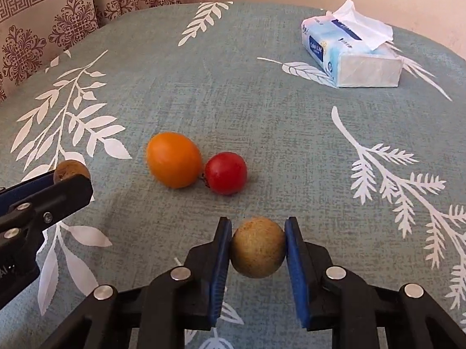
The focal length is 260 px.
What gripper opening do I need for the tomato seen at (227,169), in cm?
2.8cm

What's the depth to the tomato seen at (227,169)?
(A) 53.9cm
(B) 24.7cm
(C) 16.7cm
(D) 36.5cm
(C)

